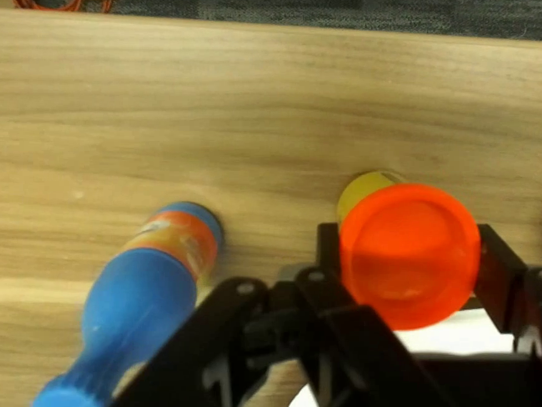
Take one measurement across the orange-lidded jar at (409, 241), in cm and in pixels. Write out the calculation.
Real size ~ 5.0 cm
Edge pixels: (404, 183), (417, 329)
Size in pixels = sqrt((417 - 404)**2 + (329 - 183)**2) = 147 px
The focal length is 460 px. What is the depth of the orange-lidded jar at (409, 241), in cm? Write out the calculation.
Distance = focal length * real size / size in pixels = 460 * 5.0 / 147 = 15.6 cm
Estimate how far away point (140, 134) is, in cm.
19.6
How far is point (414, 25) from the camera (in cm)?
123.6
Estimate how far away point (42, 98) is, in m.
0.190
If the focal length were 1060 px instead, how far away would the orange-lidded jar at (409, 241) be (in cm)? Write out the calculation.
Distance = focal length * real size / size in pixels = 1060 * 5.0 / 147 = 36.1 cm
